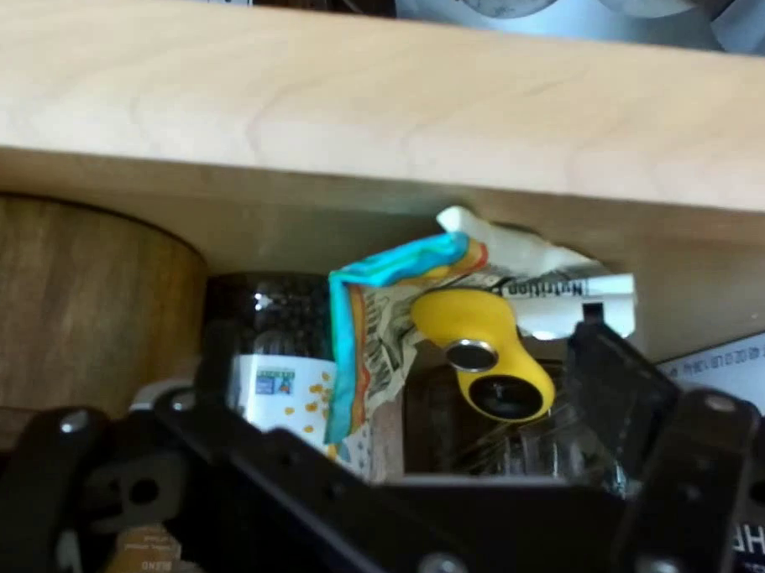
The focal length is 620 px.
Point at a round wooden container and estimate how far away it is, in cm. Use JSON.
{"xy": [28, 301], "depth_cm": 15.2}
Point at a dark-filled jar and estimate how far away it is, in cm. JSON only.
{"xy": [285, 322], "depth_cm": 20.9}
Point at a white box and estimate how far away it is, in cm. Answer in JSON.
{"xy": [753, 370], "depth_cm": 24.5}
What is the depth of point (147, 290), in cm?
16.9
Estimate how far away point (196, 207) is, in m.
0.156
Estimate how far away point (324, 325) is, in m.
0.212
